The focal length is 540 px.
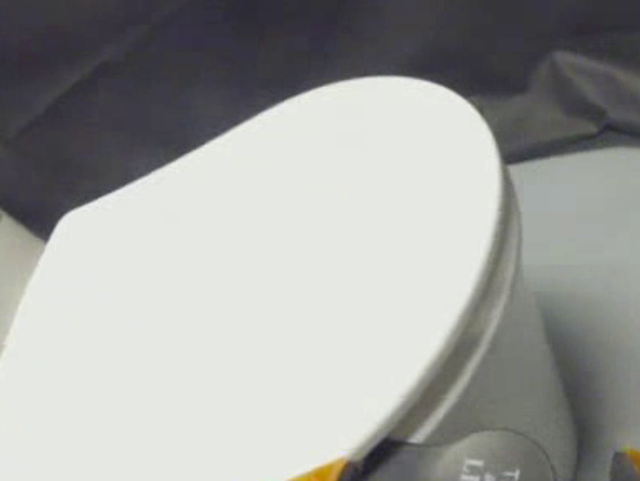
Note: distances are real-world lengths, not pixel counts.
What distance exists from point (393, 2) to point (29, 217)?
3.244 feet

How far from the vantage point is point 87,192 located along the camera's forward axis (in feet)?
3.690

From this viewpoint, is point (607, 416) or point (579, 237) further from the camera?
point (579, 237)

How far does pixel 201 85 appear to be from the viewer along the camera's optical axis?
94.5cm

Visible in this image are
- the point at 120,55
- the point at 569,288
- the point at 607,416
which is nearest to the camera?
the point at 607,416

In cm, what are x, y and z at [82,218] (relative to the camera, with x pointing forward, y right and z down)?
(47.9, -23.4, -2.5)

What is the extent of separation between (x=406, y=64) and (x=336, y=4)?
0.583 feet

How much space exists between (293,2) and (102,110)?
440 mm

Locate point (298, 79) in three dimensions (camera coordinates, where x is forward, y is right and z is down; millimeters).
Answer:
(939, -54, -332)

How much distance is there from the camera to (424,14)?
818 mm

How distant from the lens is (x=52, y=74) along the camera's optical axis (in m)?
0.910

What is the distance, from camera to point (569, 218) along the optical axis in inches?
24.50

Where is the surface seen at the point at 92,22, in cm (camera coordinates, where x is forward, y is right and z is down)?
(83.7, -45.3, -44.2)

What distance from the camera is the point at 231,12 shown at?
0.842 metres

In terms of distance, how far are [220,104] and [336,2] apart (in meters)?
0.301

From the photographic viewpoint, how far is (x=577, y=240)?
0.588 metres

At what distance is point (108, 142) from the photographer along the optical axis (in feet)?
3.382

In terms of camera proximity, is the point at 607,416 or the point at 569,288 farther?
the point at 569,288

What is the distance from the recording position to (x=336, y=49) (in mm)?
893

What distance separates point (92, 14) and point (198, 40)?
22.7cm

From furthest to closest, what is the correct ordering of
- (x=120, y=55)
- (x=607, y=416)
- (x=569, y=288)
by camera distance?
(x=120, y=55) > (x=569, y=288) > (x=607, y=416)

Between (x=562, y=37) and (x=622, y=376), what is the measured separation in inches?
24.38
